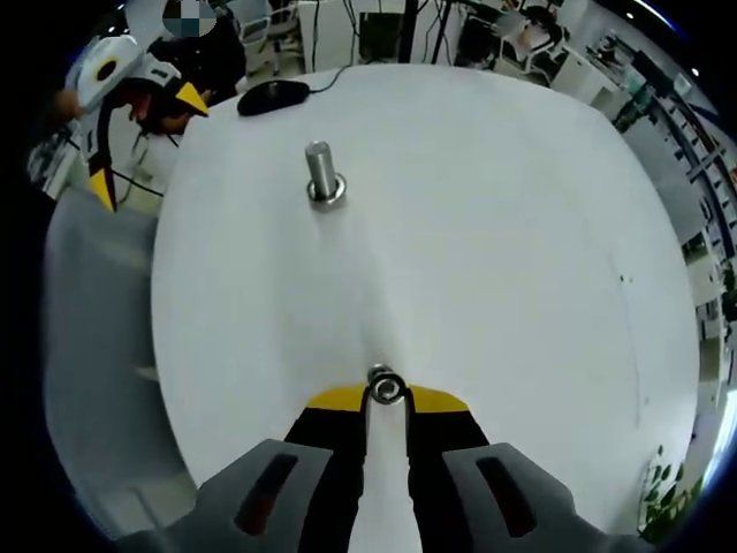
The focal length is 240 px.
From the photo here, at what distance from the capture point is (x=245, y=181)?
0.228 metres

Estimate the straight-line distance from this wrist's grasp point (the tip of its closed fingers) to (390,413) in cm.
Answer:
6.2

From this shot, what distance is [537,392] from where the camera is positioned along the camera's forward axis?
0.177 m

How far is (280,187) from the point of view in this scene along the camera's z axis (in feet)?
0.740

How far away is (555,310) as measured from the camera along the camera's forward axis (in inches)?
7.85

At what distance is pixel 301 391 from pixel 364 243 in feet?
0.442

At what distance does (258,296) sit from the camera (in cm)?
19.4

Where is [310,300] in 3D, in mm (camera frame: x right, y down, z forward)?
(-54, 15, 195)

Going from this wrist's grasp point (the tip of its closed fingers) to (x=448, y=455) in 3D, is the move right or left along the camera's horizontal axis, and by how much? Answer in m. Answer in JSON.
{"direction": "right", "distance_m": 0.017}

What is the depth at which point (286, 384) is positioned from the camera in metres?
0.175

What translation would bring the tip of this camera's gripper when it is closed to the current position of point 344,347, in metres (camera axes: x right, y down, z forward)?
(-0.029, -0.011, 0.060)

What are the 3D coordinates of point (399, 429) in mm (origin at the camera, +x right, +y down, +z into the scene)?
(18, 116, 168)

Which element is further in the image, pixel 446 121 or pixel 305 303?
pixel 446 121

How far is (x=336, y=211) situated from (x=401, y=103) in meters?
0.206

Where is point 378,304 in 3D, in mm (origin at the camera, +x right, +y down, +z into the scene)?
(1, 18, 196)

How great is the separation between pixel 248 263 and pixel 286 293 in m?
0.050

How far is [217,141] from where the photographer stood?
250 millimetres

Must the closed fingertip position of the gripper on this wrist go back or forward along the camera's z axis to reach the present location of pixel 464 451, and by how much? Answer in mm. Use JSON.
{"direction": "back", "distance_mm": 68}

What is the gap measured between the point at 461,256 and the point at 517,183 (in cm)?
13.6

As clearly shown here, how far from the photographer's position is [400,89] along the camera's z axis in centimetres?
28.6

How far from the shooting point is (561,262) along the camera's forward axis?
21.5 centimetres

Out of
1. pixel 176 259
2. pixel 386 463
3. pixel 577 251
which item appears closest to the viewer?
pixel 386 463

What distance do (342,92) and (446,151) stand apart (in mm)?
185

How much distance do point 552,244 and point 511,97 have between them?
1.078 feet

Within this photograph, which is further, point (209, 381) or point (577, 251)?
point (577, 251)

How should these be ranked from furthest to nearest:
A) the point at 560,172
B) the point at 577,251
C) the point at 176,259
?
the point at 560,172, the point at 577,251, the point at 176,259
